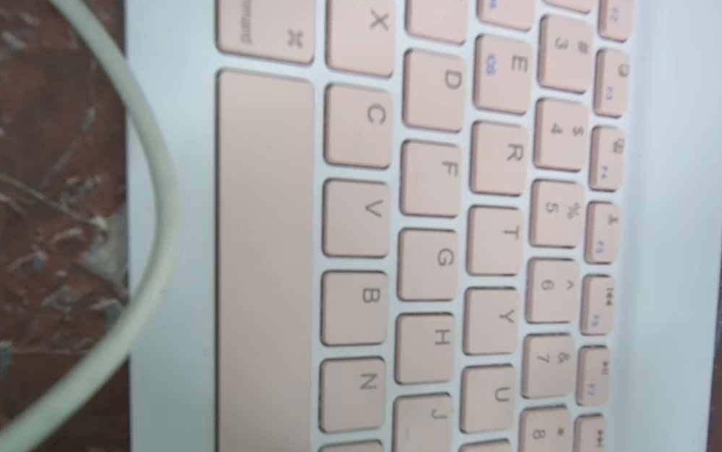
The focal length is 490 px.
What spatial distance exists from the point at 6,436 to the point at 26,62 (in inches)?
2.39

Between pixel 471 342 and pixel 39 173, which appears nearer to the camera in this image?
pixel 39 173

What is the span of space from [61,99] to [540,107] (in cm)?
10.1

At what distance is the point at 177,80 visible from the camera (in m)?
0.09

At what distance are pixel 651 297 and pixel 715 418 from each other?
4.8cm

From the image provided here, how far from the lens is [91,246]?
8.6cm

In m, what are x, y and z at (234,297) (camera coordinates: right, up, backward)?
(-0.025, -0.013, -0.092)

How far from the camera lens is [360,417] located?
0.328 feet

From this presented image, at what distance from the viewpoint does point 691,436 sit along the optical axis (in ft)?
0.47

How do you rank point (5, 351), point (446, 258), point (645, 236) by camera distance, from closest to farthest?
point (5, 351) → point (446, 258) → point (645, 236)

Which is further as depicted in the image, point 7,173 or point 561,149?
point 561,149

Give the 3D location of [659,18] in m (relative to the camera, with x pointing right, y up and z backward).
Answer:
(0.076, 0.048, -0.140)

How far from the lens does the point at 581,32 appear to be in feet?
0.42

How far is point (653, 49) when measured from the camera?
0.455 ft

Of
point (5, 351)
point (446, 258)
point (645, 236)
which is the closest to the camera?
point (5, 351)

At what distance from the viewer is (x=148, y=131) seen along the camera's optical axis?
0.291 feet

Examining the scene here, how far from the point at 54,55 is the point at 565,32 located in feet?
0.36

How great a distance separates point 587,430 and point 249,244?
0.326 feet

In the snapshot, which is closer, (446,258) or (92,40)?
(92,40)

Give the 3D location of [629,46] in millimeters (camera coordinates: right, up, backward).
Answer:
(67, 41, -135)

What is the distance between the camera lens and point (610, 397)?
130 mm

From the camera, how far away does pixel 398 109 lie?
10.7 cm

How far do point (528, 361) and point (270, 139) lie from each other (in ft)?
0.26
